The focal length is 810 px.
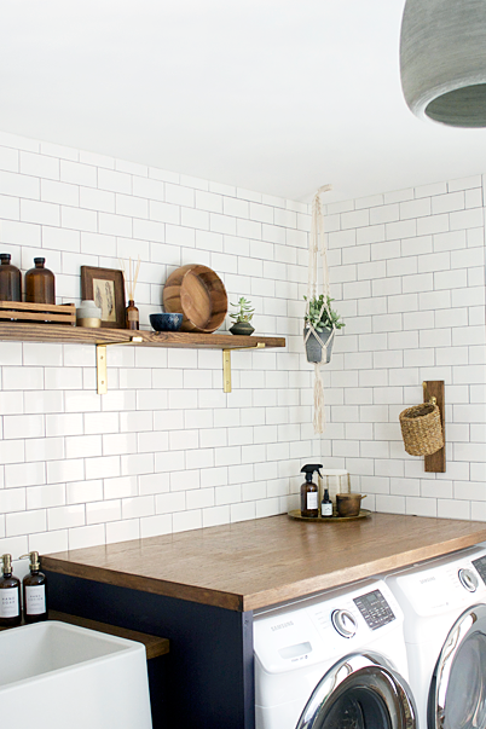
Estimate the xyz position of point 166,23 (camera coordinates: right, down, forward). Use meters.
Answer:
(-0.18, -0.82, 2.02)

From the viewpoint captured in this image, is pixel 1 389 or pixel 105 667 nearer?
pixel 105 667

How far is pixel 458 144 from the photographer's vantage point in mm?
2950

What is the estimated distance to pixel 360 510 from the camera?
3549 millimetres

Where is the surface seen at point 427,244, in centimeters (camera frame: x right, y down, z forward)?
(80, -52, 351)

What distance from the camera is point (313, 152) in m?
3.06

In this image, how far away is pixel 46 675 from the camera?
200cm

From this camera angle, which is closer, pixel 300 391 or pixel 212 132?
pixel 212 132

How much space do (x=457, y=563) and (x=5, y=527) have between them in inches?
63.0

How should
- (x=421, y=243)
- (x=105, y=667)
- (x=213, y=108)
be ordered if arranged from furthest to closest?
(x=421, y=243), (x=213, y=108), (x=105, y=667)

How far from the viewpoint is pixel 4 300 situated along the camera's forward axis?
2581 mm

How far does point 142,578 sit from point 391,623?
0.78 metres

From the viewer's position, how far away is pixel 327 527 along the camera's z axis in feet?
10.7

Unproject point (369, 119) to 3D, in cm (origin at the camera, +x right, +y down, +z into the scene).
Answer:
(42, -81, 269)

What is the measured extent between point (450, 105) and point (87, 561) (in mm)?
1808

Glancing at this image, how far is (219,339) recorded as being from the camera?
3.14m

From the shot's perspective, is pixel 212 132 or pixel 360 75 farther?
pixel 212 132

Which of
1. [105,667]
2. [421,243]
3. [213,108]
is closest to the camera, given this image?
[105,667]

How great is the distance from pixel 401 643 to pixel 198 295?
5.12ft

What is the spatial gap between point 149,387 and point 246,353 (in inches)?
22.2

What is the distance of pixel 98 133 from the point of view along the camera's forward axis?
282cm

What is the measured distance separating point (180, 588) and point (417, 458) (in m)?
1.59

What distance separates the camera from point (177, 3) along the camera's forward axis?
1.92 meters
